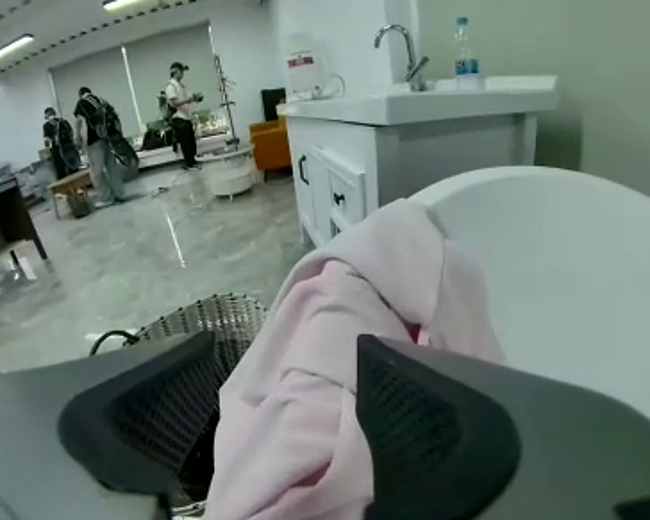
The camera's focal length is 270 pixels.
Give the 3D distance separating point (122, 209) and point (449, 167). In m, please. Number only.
3.20

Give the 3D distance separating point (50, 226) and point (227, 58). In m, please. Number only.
3.67

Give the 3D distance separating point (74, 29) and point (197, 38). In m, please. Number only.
2.19

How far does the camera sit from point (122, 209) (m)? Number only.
2.47

